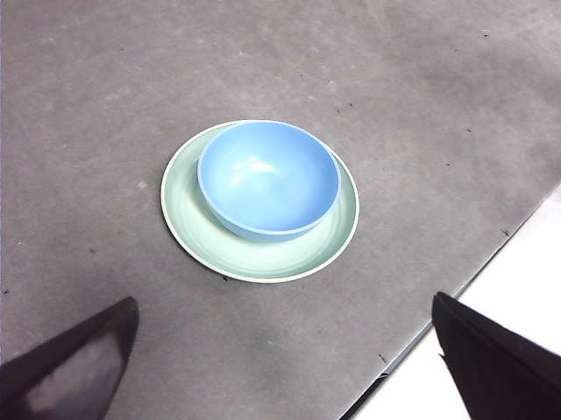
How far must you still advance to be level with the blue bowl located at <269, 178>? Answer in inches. 12.3
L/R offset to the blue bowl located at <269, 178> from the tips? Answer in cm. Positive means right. -2.0
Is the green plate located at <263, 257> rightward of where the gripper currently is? No
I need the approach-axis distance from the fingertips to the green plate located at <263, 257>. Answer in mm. 239
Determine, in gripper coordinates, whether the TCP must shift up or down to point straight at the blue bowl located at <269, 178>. down
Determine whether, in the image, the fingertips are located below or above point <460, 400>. Above
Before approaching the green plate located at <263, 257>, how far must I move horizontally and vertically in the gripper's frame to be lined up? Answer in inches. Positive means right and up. [-0.9, -4.2]
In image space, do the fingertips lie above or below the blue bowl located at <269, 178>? Below
